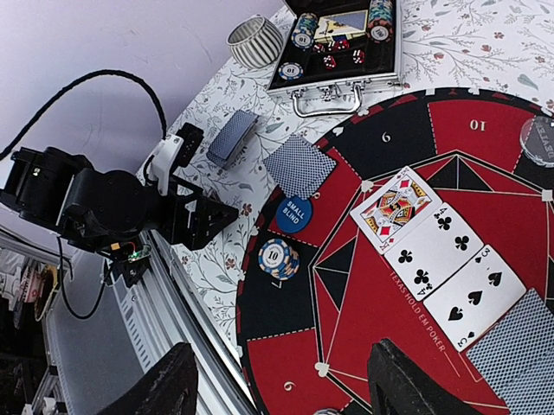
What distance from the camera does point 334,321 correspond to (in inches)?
11.08

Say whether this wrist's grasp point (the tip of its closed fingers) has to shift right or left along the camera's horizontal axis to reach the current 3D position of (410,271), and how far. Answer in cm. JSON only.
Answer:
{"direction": "right", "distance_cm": 12.5}

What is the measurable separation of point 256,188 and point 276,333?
0.651ft

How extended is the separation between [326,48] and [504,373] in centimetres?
49.6

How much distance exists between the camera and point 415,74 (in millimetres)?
345

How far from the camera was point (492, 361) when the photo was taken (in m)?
0.19

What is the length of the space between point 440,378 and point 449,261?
0.361ft

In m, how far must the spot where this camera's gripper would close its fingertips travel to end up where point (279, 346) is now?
0.23

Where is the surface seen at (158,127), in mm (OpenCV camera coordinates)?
(-295, -193, 672)

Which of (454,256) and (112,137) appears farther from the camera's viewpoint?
(112,137)

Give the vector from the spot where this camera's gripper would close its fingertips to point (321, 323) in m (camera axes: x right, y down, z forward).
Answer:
(0.043, 0.070, 0.194)

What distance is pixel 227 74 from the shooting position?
589 millimetres

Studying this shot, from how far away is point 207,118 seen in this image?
555mm

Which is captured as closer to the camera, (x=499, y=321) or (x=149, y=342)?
(x=499, y=321)

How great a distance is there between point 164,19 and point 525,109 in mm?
681

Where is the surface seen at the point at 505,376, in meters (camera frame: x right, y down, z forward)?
(0.196, 0.148, 0.173)

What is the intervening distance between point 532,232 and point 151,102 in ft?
2.42

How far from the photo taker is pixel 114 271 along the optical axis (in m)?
0.53

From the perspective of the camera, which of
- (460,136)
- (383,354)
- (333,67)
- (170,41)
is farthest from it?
(170,41)

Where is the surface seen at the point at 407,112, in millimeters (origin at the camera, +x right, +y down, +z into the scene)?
(158, -114, 328)

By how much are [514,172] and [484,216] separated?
0.201 feet

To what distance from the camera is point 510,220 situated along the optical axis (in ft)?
0.73

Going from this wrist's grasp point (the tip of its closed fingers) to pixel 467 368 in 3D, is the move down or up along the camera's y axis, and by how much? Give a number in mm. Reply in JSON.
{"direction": "down", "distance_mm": 92}

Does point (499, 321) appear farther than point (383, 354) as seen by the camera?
Yes

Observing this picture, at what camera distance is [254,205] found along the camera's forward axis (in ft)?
1.32

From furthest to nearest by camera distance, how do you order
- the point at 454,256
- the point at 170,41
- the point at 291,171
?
the point at 170,41 → the point at 291,171 → the point at 454,256

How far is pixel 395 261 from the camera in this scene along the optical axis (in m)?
0.27
